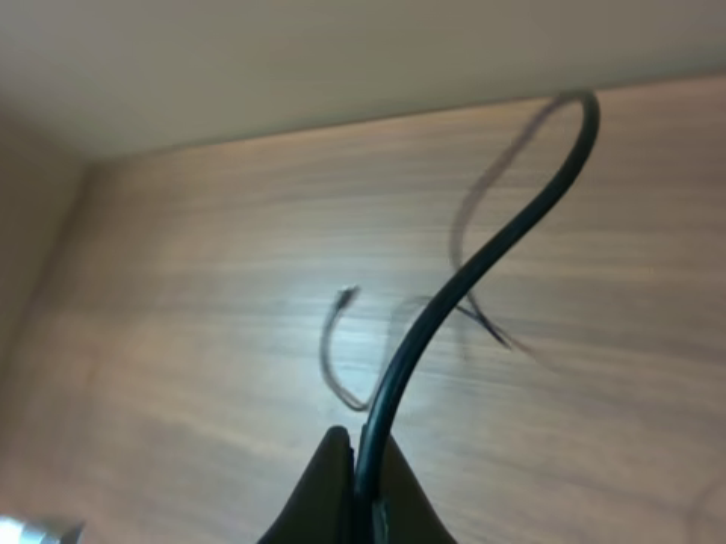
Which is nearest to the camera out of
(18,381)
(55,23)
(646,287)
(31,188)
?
(646,287)

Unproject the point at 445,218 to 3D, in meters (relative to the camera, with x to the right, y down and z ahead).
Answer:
(0.080, -0.052, 0.475)

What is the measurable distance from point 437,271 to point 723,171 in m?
0.234

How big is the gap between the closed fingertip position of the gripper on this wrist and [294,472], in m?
0.399

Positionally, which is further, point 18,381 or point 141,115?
point 18,381

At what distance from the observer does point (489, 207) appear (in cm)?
45.5

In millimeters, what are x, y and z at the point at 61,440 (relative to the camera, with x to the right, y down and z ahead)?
(-405, 226, 652)

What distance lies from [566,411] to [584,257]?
0.404ft

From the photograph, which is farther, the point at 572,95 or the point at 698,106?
the point at 572,95

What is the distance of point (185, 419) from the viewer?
1.808 ft

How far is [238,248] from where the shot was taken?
61.1cm

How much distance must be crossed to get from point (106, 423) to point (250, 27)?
19.80 inches

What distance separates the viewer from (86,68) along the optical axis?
625 mm

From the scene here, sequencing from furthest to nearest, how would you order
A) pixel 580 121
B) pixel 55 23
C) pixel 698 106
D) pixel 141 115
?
1. pixel 141 115
2. pixel 55 23
3. pixel 580 121
4. pixel 698 106

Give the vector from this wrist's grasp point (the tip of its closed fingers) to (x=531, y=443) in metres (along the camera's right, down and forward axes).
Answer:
(0.127, 0.094, 0.271)

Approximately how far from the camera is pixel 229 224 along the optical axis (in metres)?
0.636

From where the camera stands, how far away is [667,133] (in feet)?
1.305

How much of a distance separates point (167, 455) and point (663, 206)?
54.6 cm

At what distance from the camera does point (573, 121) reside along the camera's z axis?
1.455 ft

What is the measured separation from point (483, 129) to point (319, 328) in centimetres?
26.0

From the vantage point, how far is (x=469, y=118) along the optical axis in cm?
50.3

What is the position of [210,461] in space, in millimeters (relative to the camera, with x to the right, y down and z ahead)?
(-159, 199, 512)

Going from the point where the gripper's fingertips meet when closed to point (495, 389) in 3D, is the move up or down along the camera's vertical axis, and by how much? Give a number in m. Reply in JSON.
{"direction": "down", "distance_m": 0.060}

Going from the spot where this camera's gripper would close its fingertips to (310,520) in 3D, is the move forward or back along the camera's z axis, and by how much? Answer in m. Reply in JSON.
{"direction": "back", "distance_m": 0.035}

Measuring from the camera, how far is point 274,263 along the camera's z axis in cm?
56.9

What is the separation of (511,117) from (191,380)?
17.81 inches

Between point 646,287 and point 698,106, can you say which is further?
point 698,106
